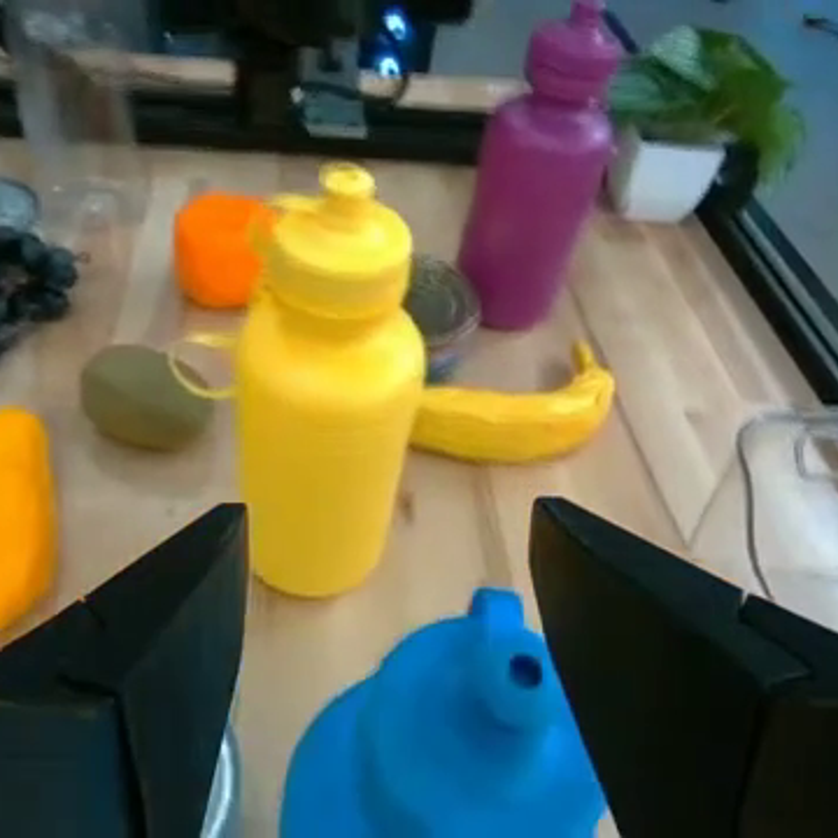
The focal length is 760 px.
Suppose both were swapped for identical balls at the same spots. Which ball would appear tinier, the yellow bottle at (331,408) or the banana?
the banana

Would the banana take up more of the picture if it were relocated to the yellow bottle at (331,408)'s position?
yes

Which direction, as seen by the camera, would carry the banana toward the kiwi rather than away from it: left or right?
left

If the arm picks up objects in order from the right of the image to the left, which does it grab first, the yellow bottle at (331,408) or the kiwi?
the yellow bottle

A pointer held at the banana should indicate the yellow bottle at (331,408). Which way in the image does it aim horizontally, right or left?
left

